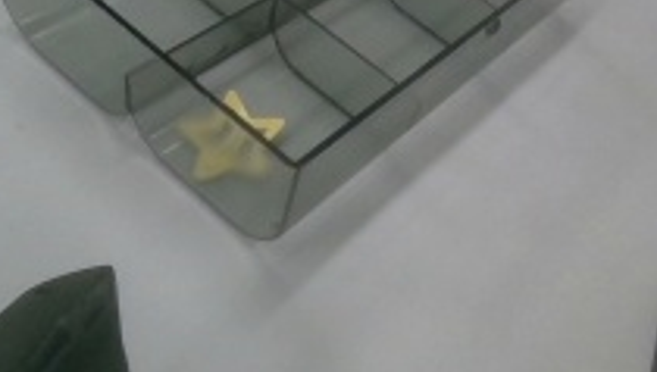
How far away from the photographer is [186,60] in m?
0.210

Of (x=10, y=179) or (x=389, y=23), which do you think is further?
(x=389, y=23)

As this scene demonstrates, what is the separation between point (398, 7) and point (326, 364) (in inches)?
5.90

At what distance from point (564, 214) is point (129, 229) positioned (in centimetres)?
14.0

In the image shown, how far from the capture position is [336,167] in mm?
186

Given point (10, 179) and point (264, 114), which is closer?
point (10, 179)

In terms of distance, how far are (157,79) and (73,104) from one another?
0.050 meters

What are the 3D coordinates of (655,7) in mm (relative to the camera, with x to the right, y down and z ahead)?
(145, -79, 312)

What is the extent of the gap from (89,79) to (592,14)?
21.0cm

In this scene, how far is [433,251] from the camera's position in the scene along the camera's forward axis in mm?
208

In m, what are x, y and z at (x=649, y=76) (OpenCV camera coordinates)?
(0.130, -0.044, 0.282)

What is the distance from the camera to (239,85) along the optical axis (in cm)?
22.9

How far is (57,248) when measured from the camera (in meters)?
0.183

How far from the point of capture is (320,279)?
0.194m

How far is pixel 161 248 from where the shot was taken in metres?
0.189

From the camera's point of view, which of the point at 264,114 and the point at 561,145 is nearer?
the point at 264,114

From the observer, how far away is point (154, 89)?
18.1 cm

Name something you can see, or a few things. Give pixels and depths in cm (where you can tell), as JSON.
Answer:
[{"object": "star", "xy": [229, 132], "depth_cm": 16.7}, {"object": "box", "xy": [348, 173]}]
